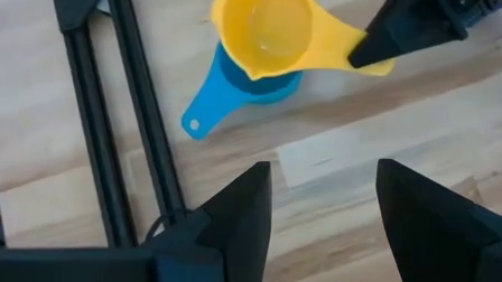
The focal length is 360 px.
(1) Give the along-axis distance from the fingertip plane to the yellow cup at pixel (269, 20).
Solution: ~20.0 centimetres
(2) How much do the fingers need to go left or right to get in line with the yellow cup at pixel (269, 20)?
Solution: 2.7 centimetres left
(3) Which direction, up or down in its own view, must the hand go to point right at the yellow cup at pixel (269, 20)?
Solution: Up
